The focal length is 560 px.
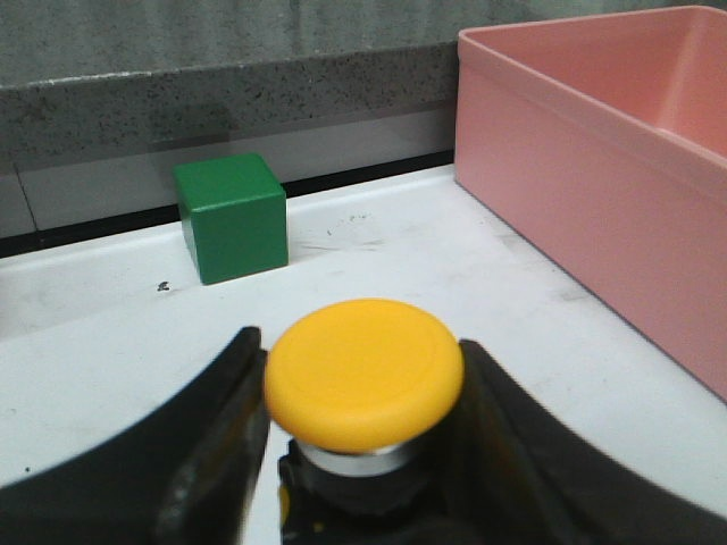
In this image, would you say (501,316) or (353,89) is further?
(353,89)

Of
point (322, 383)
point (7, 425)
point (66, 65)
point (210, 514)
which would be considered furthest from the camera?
point (66, 65)

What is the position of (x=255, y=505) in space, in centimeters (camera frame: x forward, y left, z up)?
(20.4, 4.0, -9.4)

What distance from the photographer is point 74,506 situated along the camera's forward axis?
6.0cm

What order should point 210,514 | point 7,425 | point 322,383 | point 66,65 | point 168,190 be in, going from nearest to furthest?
point 210,514
point 322,383
point 7,425
point 66,65
point 168,190

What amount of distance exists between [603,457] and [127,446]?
6.4 centimetres

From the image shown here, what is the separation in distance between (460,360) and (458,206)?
10.79 inches

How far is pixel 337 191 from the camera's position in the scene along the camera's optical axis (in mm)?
382

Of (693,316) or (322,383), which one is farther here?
(693,316)

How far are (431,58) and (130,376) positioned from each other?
0.253m

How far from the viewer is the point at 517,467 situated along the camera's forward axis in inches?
3.15

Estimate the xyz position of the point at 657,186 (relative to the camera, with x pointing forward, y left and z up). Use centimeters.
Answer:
(24.2, -12.6, 2.6)

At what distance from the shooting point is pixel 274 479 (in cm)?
21.2

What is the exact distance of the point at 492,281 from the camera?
310 mm

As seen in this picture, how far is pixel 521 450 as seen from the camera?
3.09 inches

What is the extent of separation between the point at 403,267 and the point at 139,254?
0.150m

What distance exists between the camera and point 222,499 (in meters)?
0.082

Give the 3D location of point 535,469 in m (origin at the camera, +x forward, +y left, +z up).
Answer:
(0.075, -0.023, -0.030)

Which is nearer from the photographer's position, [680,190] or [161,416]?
[161,416]

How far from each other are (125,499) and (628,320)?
0.270 m

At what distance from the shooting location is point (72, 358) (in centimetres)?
25.4

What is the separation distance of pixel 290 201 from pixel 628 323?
0.699 feet

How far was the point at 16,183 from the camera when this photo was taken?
0.960ft
